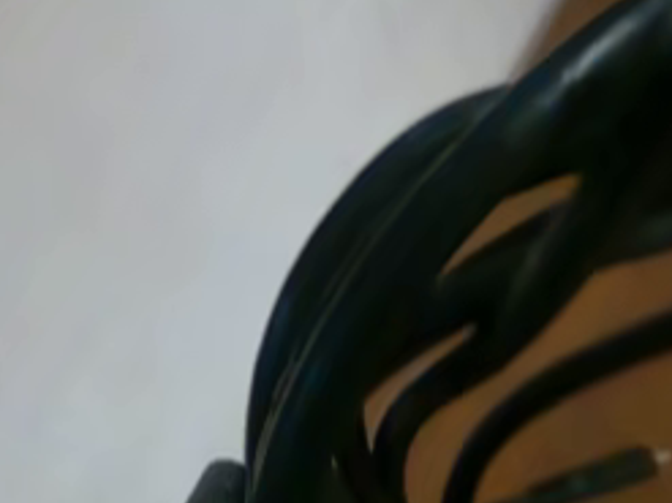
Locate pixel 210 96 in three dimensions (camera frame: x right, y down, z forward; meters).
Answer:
(-0.070, -0.086, 0.483)

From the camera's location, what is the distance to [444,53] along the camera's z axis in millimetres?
608

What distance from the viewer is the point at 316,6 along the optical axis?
51.9 cm

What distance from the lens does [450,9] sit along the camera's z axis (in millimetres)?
601

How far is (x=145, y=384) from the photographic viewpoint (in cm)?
50.4

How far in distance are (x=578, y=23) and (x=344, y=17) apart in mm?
215

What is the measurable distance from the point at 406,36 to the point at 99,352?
0.924 ft

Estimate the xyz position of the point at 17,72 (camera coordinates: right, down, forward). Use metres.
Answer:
(-0.150, -0.084, 0.403)

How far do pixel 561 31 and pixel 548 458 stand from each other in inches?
12.67

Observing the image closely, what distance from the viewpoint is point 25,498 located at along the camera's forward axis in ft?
1.534

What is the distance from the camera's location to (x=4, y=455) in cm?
45.1

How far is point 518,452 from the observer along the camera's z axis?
20.67 inches

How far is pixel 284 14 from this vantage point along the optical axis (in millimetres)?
504

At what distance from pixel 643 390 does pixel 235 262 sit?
24.2 cm

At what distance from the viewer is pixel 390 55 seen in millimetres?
572

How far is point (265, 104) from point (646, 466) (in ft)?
0.944

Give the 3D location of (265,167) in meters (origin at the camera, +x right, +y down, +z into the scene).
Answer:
(-0.043, -0.051, 0.524)

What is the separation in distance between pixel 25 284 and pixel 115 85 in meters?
0.109
